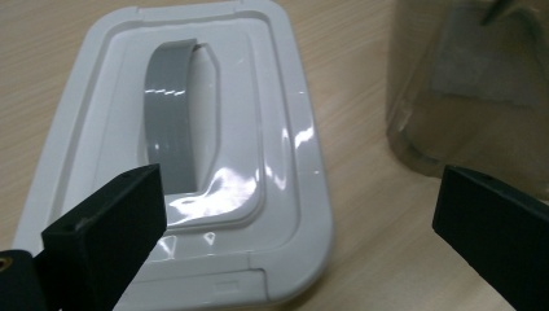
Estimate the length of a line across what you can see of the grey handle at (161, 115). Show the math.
True size ≈ 2.6 cm
Edge pixels: (143, 115), (189, 116)
Size in the image = √((189 - 143)² + (116 - 115)²) = 46 px
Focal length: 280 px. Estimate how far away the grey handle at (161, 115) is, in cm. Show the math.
Depth = focal length · true size / size in the image = 280 · 2.6 / 46 = 15.8 cm
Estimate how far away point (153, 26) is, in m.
0.243
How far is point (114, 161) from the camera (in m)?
0.183
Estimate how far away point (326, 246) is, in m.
0.142
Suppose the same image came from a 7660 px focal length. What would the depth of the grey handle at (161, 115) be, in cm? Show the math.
Depth = focal length · true size / size in the image = 7660 · 2.6 / 46 = 433.0 cm
